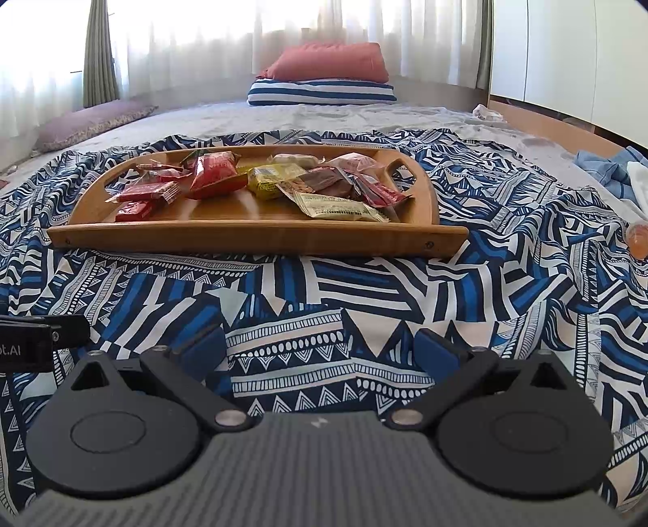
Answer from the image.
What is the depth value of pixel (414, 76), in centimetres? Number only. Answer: 138.1
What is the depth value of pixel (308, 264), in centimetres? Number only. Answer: 21.0
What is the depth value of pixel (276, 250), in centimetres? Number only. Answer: 21.6
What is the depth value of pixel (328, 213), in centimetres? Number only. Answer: 22.5
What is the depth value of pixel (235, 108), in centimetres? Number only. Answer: 109.9
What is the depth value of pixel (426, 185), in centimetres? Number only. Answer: 25.7
